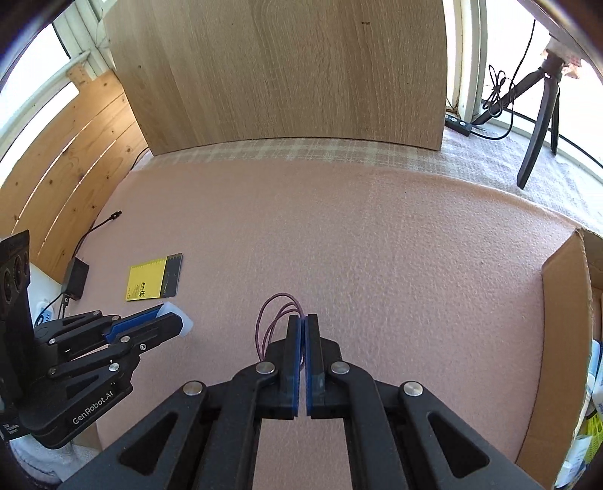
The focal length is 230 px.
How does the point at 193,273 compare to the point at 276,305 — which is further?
the point at 193,273

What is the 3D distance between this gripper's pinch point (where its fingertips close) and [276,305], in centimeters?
5.6

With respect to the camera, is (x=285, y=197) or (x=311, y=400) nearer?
(x=311, y=400)

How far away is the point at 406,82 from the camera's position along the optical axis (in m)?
0.17

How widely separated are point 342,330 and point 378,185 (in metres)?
0.14

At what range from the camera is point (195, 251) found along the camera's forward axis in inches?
9.06

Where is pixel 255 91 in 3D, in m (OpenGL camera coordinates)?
(-0.062, 0.226, -0.242)

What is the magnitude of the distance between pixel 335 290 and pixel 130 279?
255 millimetres

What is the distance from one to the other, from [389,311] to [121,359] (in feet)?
0.59

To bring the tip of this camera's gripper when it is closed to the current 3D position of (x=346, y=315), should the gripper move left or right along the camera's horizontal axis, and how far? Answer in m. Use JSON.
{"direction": "right", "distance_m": 0.031}

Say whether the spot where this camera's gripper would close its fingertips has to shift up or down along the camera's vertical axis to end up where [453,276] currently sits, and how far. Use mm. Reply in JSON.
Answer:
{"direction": "up", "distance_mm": 25}

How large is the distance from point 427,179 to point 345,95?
13.3cm

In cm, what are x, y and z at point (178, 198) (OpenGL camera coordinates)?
(-17.8, 9.1, -29.0)

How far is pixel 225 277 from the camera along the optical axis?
0.20 metres

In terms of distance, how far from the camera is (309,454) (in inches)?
4.74

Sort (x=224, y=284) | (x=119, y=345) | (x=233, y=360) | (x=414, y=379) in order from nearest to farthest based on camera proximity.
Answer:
(x=119, y=345)
(x=414, y=379)
(x=233, y=360)
(x=224, y=284)

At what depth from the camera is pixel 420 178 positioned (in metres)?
0.20

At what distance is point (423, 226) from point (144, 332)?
23.4cm

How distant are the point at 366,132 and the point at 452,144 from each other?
4.56 inches

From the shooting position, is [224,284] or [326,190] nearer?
[224,284]

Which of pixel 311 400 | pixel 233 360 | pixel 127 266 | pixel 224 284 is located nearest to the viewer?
pixel 311 400

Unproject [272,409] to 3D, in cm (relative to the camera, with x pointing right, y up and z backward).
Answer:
(-1.0, -4.7, -6.3)

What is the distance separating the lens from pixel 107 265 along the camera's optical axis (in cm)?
27.3

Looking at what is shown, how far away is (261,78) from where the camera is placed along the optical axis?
0.23m

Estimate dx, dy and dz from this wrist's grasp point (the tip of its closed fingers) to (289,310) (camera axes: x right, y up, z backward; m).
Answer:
(-0.011, -0.001, -0.047)

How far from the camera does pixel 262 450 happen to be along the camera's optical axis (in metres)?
0.13

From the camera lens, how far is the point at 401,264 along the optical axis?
6.74 inches
